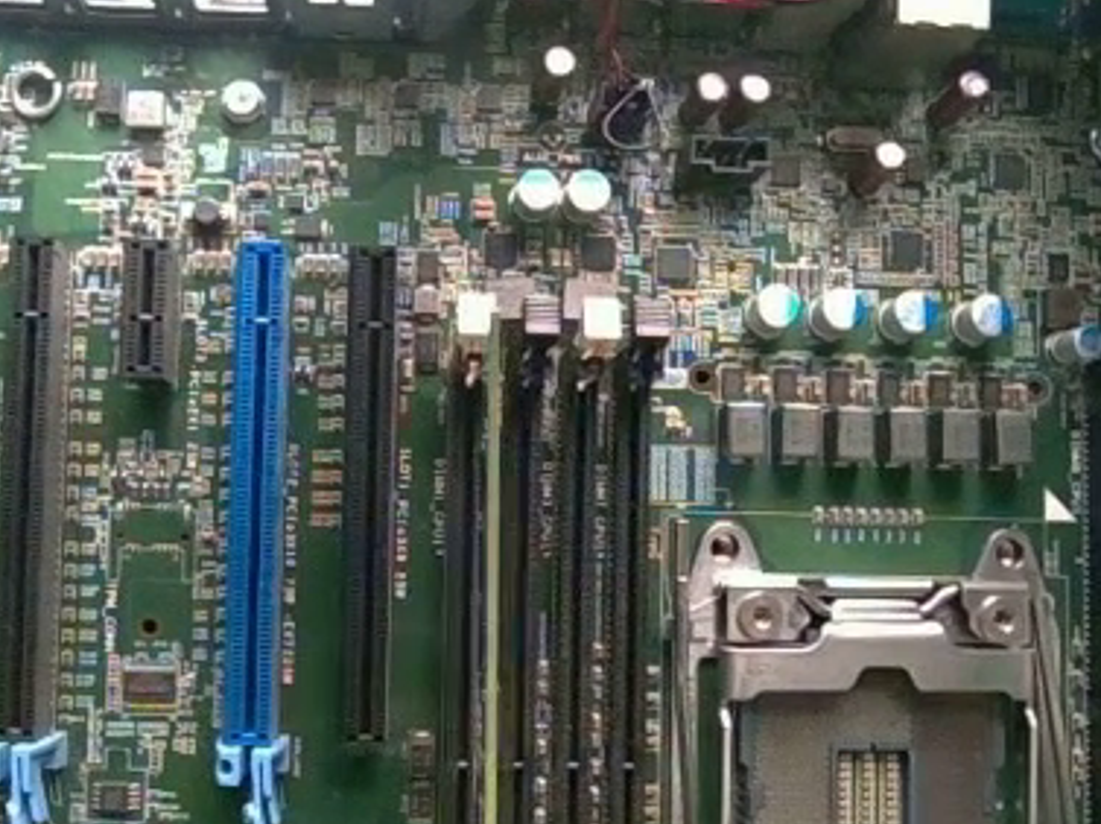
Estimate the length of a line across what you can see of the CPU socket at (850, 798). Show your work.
Physical span ~ 7.7 cm
Edges: (672, 793), (1075, 805)
Apparent span = sqrt((1075 - 672)**2 + (805 - 793)**2) = 403 px
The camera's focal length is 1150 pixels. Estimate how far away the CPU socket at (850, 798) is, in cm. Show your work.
Distance = focal length * physical span / apparent span = 1150 * 7.7 / 403 = 22.0 cm
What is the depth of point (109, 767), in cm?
21.1
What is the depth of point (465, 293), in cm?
20.1
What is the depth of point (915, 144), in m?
0.226
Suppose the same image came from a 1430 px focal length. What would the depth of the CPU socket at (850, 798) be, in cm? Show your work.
Distance = focal length * physical span / apparent span = 1430 * 7.7 / 403 = 27.3 cm
